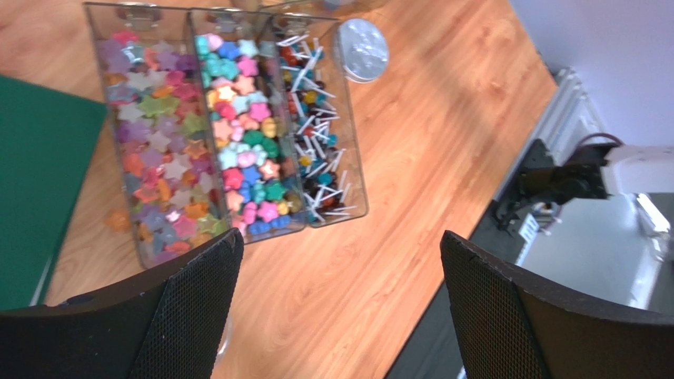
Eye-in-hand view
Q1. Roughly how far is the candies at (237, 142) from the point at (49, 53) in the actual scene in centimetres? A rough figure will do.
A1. Somewhere around 18 centimetres.

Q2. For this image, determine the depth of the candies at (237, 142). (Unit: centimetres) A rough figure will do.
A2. About 38 centimetres from the camera.

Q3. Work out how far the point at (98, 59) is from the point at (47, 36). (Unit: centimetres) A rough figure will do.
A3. approx 5 centimetres

